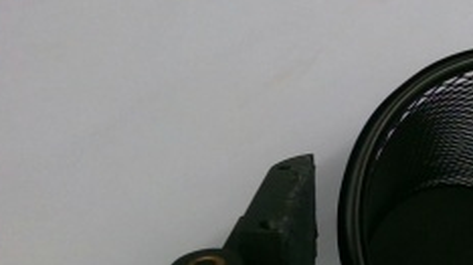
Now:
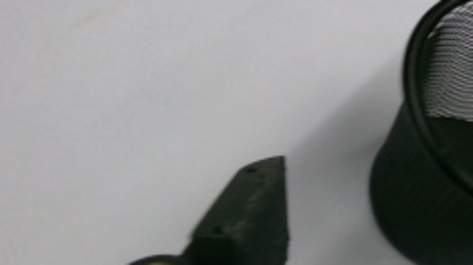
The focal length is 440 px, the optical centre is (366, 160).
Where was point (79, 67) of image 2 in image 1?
[273, 129]
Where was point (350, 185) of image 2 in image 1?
out of view
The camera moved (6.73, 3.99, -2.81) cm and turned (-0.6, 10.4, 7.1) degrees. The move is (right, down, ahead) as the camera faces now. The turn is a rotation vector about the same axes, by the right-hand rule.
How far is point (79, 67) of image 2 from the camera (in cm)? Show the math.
Same point in image 1: (273, 129)
Lens distortion: small
Corrected for the turn = (273, 129) rotated by (0.6, -10.4, -7.1) degrees = (182, 140)
Shift in x = 182 - 79 = 103 px
Pixels from centre = 182 - 366 = -184 px
Depth = (focal length * move right - pixels from centre * move ahead) / shift = (440 * 6.73 - (-184) * (-2.81)) / 103 = (2961.2 - 517.04) / 103 = 2444.16 / 103 = 23.7 cm
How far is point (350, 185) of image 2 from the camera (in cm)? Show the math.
Same point in image 1: out of view, so can't triangulate
Estimated depth: about 22.4 cm
